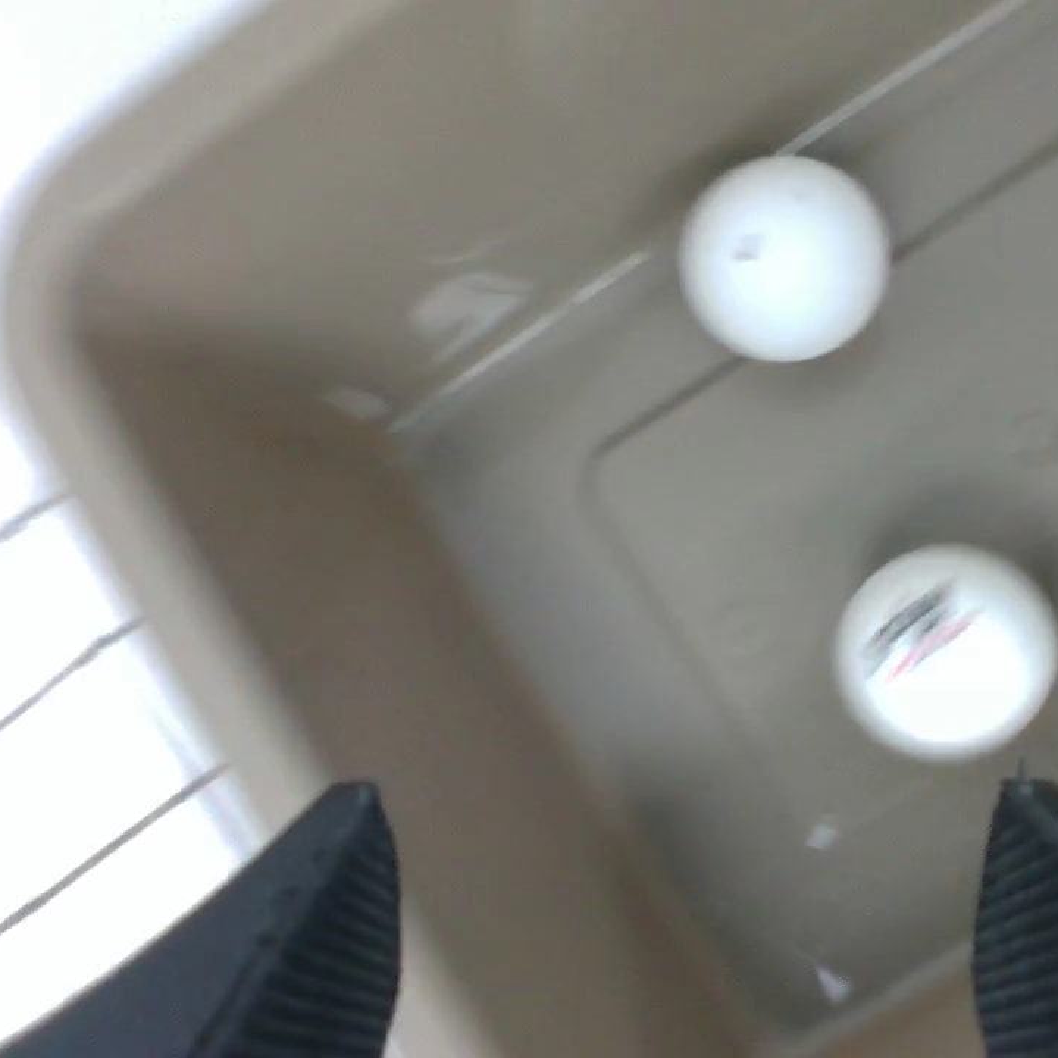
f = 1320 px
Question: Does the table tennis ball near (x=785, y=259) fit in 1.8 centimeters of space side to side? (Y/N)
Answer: N

